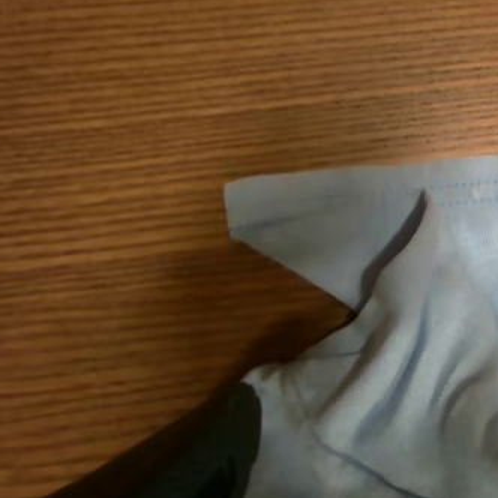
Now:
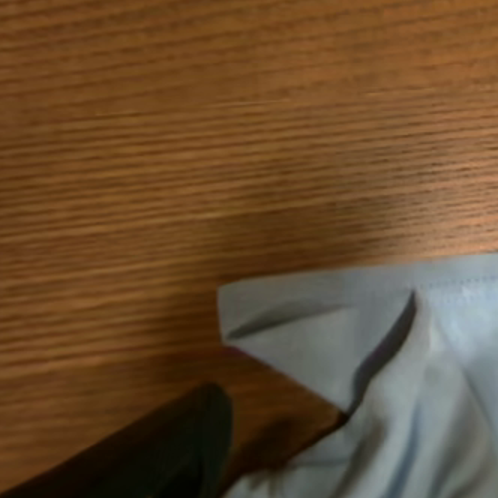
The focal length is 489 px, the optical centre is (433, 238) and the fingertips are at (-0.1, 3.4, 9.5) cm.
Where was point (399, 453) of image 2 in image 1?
[408, 347]
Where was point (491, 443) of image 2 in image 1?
out of view
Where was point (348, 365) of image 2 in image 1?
[357, 264]
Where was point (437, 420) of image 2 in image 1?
[445, 317]
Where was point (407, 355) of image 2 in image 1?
[416, 255]
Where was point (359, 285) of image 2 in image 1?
[367, 185]
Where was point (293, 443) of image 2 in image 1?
[303, 338]
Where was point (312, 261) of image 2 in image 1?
[321, 160]
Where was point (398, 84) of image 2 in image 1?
out of view
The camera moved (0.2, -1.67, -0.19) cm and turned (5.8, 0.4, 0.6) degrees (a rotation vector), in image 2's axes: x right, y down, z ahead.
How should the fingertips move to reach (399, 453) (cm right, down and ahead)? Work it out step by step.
In image 1: (408, 347)
Lens distortion: small
Without the rotation = (408, 347) rotated by (-5.8, -0.4, -0.6) degrees = (405, 401)
Shift in y = 401 - 453 = -52 px
Pixels from centre = 401 - 238 = 163 px
Depth = (focal length * move down - pixels from centre * move ahead) / shift = (489 * (-1.67) - 163 * (-0.19)) / (-52) = (-816.63 - (-30.97)) / (-52) = -785.66 / (-52) = 15.1 cm
Right of the camera = (x - centre x) * depth / focal length = (399 - 433) * 15.1 / 489 = -1.0 cm
Down from the camera = (y - centre y) * depth / focal length = (453 - 238) * 15.1 / 489 = 6.6 cm
From the fingertips = (right, down, depth) - fingertips = (-1.0, 6.6, 15.1) - (-0.1, 3.4, 9.5) = (-0.9, 3.2, 5.6) cm
If I closed now, would that point be between the fingertips? no
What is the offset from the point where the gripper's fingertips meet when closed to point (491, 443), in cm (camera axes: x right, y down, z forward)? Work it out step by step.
In image 1: out of view, so can't triangulate
Estimated depth: about 16.4 cm
Right of the camera = (x - centre x) * depth / focal length = (491 - 433) * 16.4 / 489 = 1.9 cm
Down from the camera = (y - centre y) * depth / focal length = (443 - 238) * 16.4 / 489 = 6.9 cm
From the fingertips = (right, down, depth) - fingertips = (1.9, 6.9, 16.4) - (-0.1, 3.4, 9.5) = (2.0, 3.5, 6.9) cm
If I closed now, would that point be between the fingertips? no
